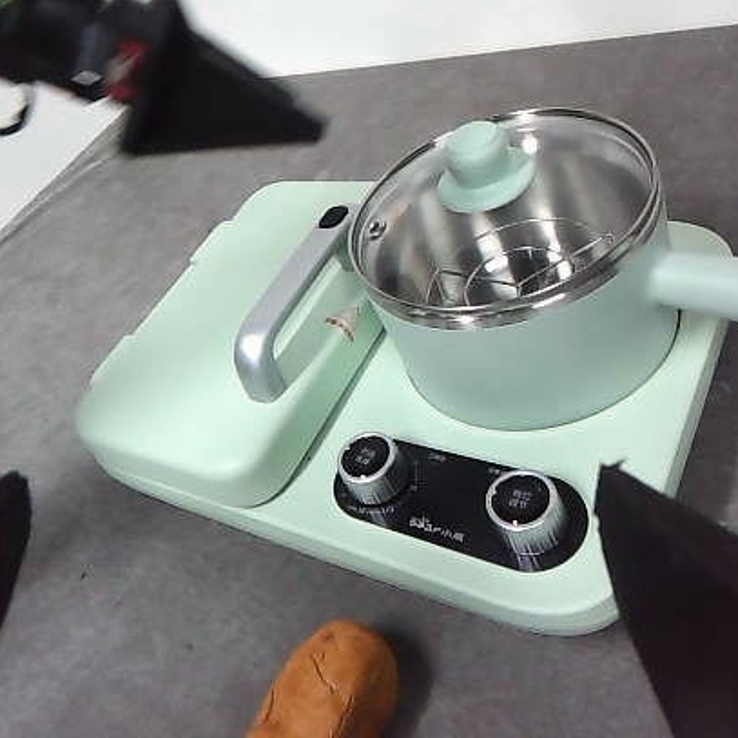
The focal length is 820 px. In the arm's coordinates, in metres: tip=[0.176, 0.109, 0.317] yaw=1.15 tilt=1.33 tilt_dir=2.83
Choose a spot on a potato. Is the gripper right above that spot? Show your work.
Potato: pixel (327, 682)
Going straight down, the gripper lands: below the picture
Error right in the picture ~ -0.104 m
Error up in the picture ~ 0.118 m
Picture right, in the arm's axes = (cos(yaw), sin(yaw)) = (cos(1.15), sin(1.15)) = (0.408, 0.913)
Picture up, in the arm's axes = (-sin(yaw), cos(yaw)) = (-0.913, 0.408)
Move = error right * picture right + error up * picture up = -0.104 * (0.408, 0.913) + 0.118 * (-0.913, 0.408) = (-0.150, -0.047) m
Goal = tip + move = (0.176, 0.109) + (-0.150, -0.047) = (0.026, 0.062) m
Distance to move = sqrt((-0.150)**2 + (-0.047)**2) = 0.157 m
Lined up (within 0.02 m)? 0.157 >= 0.02, so no
